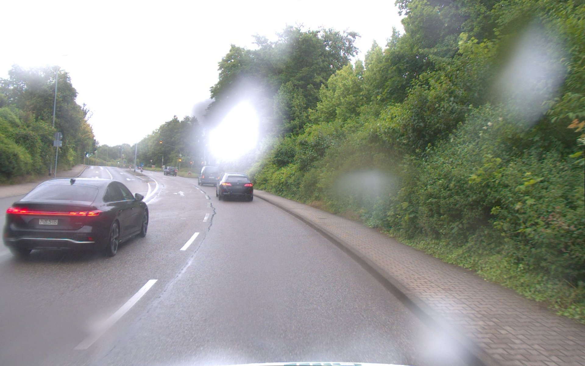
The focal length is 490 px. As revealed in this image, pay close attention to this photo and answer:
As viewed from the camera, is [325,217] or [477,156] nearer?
[477,156]

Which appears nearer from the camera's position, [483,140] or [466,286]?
[466,286]

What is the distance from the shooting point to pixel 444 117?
1102 centimetres

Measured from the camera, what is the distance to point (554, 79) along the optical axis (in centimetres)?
774

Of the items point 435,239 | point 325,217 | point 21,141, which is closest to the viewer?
point 435,239

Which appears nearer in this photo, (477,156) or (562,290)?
(562,290)

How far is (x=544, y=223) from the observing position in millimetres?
6173

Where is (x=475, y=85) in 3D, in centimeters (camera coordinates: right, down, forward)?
(374, -190, 1035)

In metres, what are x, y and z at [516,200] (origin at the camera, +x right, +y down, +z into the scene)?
(3.17, 0.28, 7.12)

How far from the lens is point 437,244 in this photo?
33.1 feet

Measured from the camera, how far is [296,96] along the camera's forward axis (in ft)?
165

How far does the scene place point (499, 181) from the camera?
7.70m

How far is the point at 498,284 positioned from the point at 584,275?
1.19 m

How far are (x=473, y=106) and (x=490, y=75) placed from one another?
873 mm

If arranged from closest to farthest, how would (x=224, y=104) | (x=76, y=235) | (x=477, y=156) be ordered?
(x=76, y=235)
(x=477, y=156)
(x=224, y=104)

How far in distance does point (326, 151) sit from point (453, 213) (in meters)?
14.6

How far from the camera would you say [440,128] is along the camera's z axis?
39.1 feet

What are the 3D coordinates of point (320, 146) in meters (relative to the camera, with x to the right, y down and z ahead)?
(1.24, -1.73, 26.90)

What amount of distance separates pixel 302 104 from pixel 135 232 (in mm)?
39401

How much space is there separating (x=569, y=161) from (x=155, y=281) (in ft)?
20.5

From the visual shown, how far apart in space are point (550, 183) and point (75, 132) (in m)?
45.3

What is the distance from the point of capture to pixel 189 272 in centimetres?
802

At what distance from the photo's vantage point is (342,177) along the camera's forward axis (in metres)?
20.6
